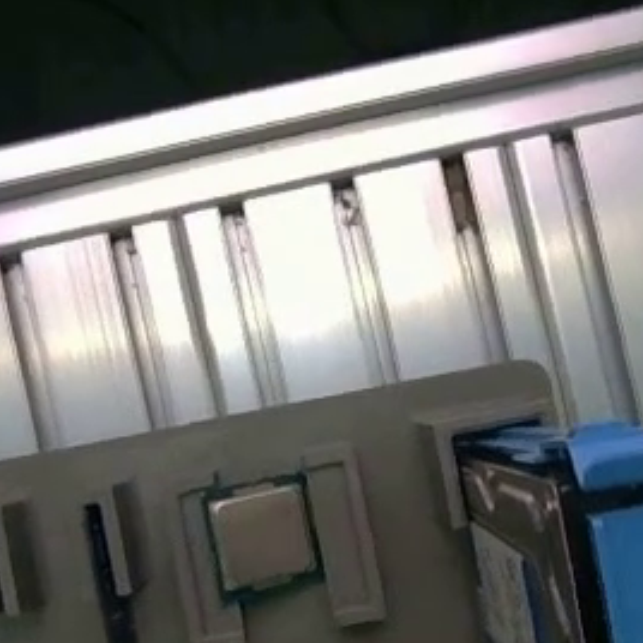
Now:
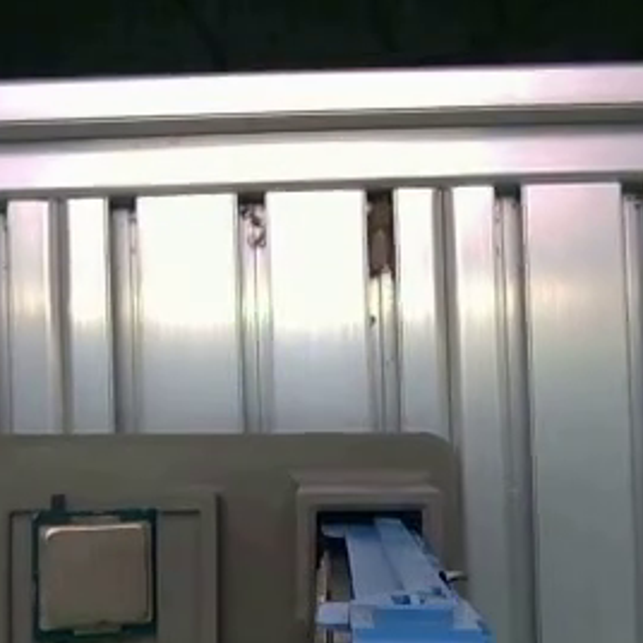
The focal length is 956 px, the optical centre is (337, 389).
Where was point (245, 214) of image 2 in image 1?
[337, 199]
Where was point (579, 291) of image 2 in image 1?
[639, 211]
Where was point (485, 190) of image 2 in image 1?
[542, 139]
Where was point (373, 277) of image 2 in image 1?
[459, 232]
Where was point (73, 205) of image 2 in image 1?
[188, 219]
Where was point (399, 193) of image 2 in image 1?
[468, 155]
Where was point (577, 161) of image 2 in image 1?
[615, 99]
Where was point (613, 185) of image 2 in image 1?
out of view
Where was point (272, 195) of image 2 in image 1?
[359, 178]
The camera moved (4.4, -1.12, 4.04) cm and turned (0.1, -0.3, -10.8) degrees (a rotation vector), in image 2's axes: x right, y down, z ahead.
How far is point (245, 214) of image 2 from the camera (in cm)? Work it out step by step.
In image 1: (337, 199)
Lens distortion: small
Corrected for the turn = (337, 199) rotated by (-0.1, 0.3, 10.8) degrees = (377, 205)
Shift in x = 377 - 245 = 132 px
Pixels from centre = 377 - 337 = 40 px
Depth = (focal length * move right - pixels from centre * move ahead) / shift = (956 * 4.4 - 40 * 4.04) / 132 = (4206.4 - 161.6) / 132 = 4044.8 / 132 = 30.6 cm
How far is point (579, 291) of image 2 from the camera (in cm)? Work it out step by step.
In image 1: (639, 211)
Lens distortion: small
Corrected for the turn = (639, 211) rotated by (-0.1, 0.3, 10.8) degrees = (672, 273)
Shift in x = 672 - 579 = 93 px
Pixels from centre = 672 - 337 = 335 px
Depth = (focal length * move right - pixels from centre * move ahead) / shift = (956 * 4.4 - 335 * 4.04) / 93 = (4206.4 - 1353.4) / 93 = 2853 / 93 = 30.7 cm
